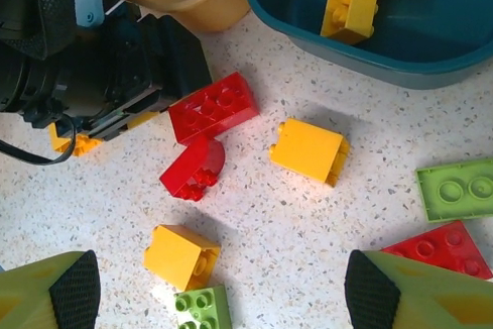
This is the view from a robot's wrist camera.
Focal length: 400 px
Toward the green brick located at column 202, row 309, the yellow brick located at column 307, row 149 must move in the image in this vertical direction: down.
Moving the yellow brick located at column 307, row 149 over to the green brick located at column 202, row 309 requires a horizontal shift in the frame to the left.
